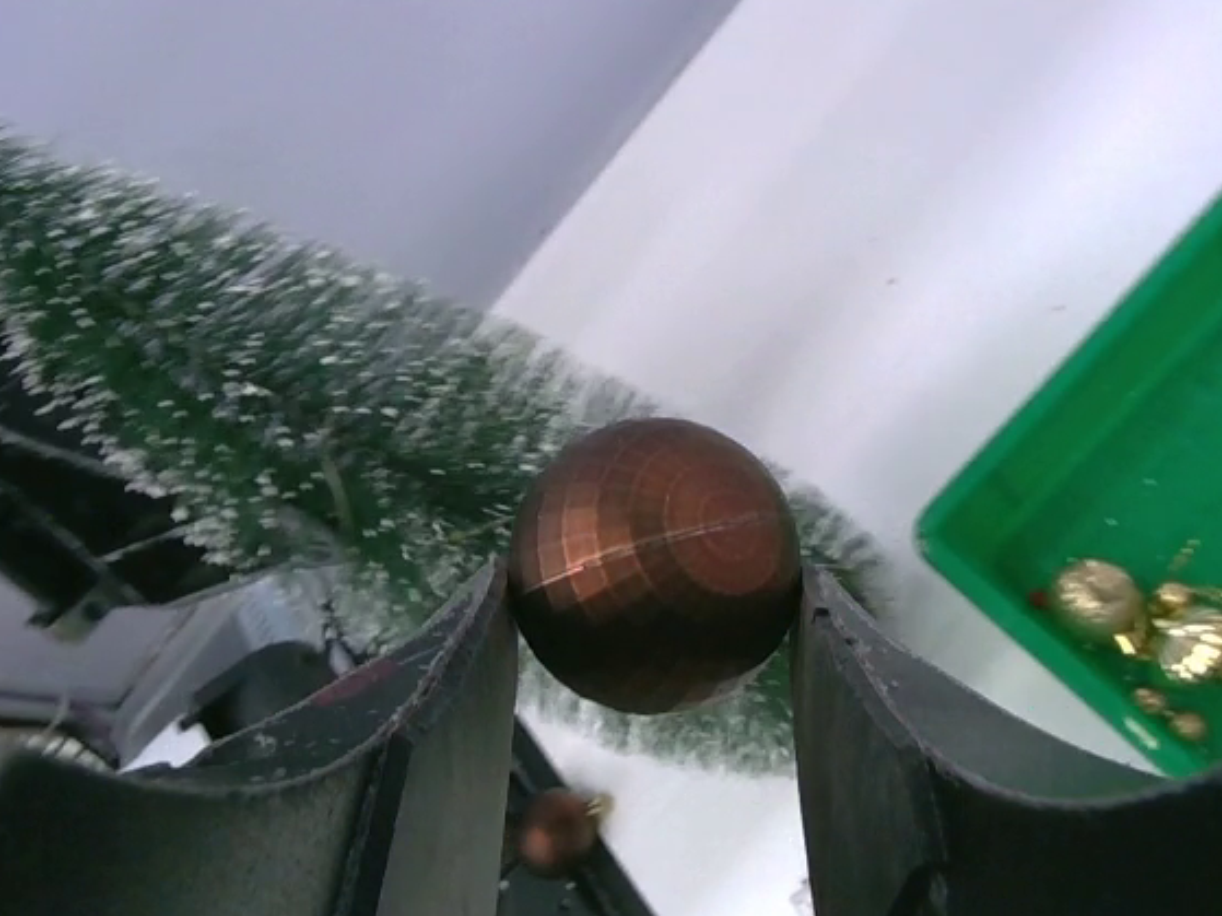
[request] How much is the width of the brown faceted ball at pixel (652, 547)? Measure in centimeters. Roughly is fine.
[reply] 5 centimeters.
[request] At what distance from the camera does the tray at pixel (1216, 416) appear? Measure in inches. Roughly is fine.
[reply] 16 inches.
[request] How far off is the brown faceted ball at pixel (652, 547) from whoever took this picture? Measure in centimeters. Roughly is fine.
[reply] 13 centimeters.
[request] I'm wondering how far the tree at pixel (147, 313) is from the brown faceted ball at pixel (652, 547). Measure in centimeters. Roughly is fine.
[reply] 15 centimeters.
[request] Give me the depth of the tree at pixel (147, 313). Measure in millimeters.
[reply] 200 millimeters.
